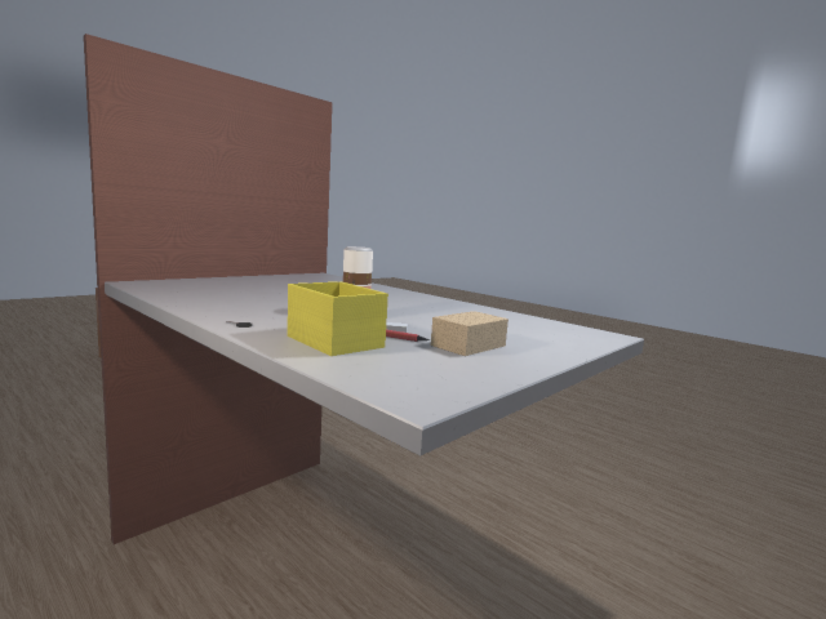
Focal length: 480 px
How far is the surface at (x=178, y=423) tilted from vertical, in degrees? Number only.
0
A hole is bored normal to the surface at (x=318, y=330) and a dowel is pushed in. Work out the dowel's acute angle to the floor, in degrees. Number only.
0
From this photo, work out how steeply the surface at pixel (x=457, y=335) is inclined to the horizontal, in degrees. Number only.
90
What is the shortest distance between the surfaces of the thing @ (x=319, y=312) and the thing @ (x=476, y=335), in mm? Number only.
74
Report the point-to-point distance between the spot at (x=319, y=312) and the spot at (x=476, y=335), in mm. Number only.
232
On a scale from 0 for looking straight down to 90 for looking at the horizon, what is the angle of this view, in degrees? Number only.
79
